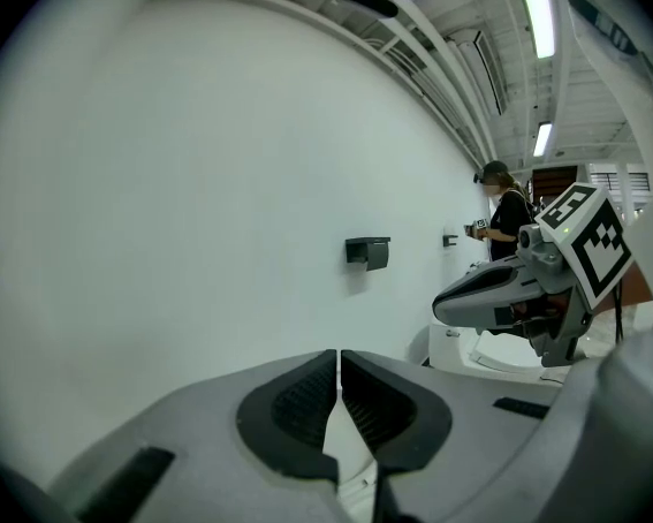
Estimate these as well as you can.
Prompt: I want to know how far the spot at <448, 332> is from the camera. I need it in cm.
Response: I'd say 79.5cm.

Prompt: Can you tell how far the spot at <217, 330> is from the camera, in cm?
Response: 44.9cm.

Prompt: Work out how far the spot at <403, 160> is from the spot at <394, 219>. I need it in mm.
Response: The distance is about 453mm.

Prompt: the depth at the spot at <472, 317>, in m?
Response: That's 0.112m.

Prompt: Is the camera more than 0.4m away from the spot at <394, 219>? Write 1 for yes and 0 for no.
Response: 1

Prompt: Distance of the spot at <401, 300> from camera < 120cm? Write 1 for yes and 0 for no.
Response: 1

